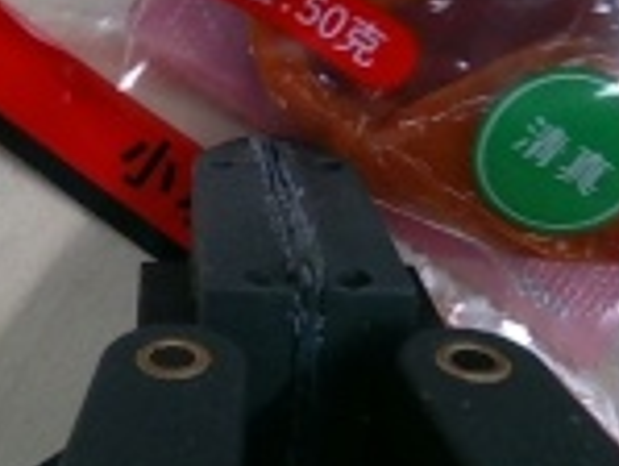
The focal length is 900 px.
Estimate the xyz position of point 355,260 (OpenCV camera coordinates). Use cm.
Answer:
(0.4, 0.2, 8.1)

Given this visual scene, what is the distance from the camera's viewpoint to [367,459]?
8.1cm

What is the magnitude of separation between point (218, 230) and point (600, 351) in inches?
1.80

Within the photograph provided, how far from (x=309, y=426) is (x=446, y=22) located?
0.175 feet

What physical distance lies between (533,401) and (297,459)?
21mm

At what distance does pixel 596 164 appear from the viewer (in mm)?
109

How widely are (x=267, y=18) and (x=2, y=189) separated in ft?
0.136

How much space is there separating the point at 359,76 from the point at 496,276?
0.085 ft

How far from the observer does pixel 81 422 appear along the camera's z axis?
62 millimetres

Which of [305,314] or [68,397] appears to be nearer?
[305,314]

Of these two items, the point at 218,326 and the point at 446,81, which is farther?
the point at 446,81

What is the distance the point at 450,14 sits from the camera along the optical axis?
10.8 centimetres

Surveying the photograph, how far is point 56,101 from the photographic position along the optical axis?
11.0cm

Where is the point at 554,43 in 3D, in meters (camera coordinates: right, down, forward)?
(0.028, -0.022, 0.107)

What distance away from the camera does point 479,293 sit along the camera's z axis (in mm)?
100

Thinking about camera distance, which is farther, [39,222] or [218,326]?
[39,222]

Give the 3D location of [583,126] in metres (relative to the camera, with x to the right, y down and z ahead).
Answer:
(0.031, -0.012, 0.108)

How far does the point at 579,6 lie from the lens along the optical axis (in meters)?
0.107

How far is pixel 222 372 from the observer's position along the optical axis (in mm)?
69

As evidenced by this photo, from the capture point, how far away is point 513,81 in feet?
0.354
